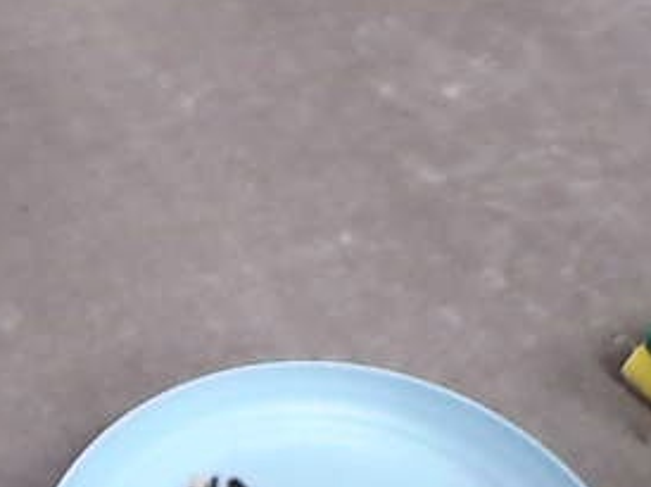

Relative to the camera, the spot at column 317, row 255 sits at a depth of 523 mm.
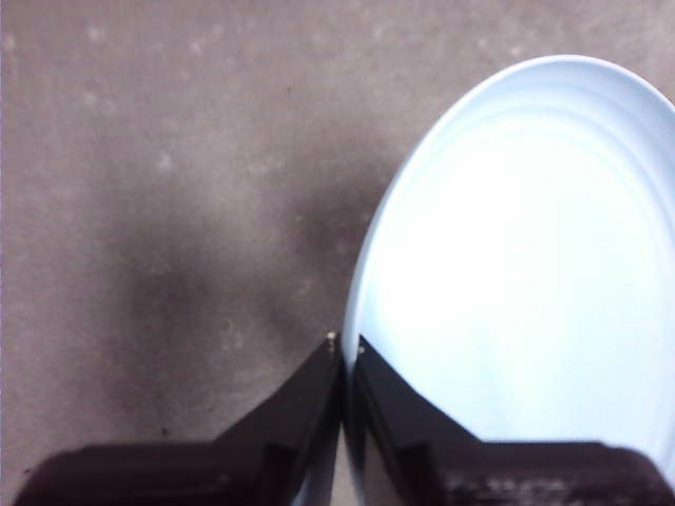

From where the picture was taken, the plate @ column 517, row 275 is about 184 mm away.
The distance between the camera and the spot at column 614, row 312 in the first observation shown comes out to 520 mm.
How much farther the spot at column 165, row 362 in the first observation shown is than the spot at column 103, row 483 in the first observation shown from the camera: 77 mm.
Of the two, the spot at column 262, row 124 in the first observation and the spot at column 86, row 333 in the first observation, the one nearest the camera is the spot at column 86, row 333 in the first observation.
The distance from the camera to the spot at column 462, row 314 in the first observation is 504 mm.
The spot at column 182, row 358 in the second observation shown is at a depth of 316 mm.
